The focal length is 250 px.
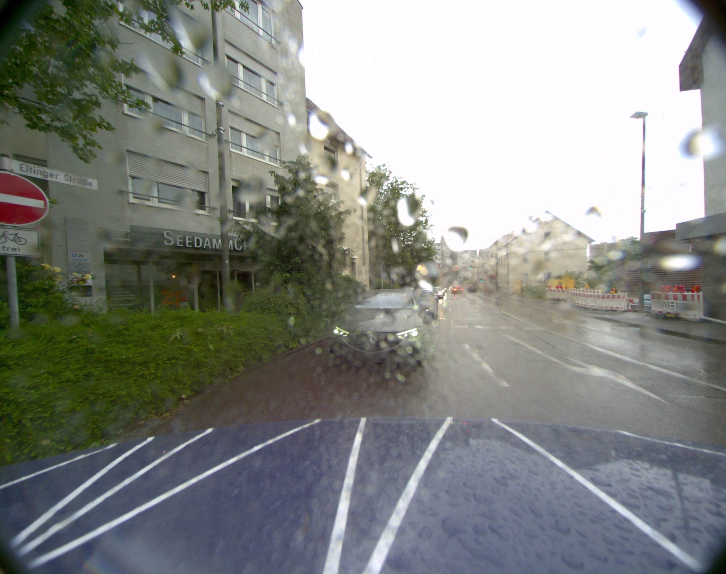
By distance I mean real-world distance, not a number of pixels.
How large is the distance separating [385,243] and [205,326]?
2099 centimetres

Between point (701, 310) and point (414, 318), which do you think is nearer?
point (414, 318)

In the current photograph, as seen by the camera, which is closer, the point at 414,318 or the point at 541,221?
the point at 414,318

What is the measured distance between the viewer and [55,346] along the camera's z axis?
301 centimetres

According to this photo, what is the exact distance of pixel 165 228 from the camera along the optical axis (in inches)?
326

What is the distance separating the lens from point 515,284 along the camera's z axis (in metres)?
35.4

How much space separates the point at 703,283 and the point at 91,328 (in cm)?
1798

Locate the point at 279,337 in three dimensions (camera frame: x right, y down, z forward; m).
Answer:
(-1.79, 1.01, 5.40)

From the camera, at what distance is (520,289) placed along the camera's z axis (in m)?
33.2

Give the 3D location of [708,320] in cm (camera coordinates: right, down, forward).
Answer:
(1296, 114, 961)

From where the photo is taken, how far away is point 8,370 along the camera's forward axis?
255cm

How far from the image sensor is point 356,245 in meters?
18.6

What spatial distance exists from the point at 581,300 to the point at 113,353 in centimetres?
2395

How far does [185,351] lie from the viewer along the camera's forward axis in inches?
150

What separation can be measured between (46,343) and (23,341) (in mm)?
393

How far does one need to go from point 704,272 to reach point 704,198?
2.78m

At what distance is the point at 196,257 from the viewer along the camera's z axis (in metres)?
8.96

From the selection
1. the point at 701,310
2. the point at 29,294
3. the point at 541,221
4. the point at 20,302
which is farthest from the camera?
the point at 541,221

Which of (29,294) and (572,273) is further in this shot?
(572,273)

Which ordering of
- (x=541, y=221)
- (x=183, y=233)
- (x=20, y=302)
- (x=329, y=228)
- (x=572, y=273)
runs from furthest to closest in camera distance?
(x=541, y=221), (x=572, y=273), (x=183, y=233), (x=329, y=228), (x=20, y=302)

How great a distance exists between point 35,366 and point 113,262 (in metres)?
8.89

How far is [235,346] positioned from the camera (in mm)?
4641

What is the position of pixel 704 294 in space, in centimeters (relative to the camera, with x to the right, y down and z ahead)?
(1292, 20, 969)
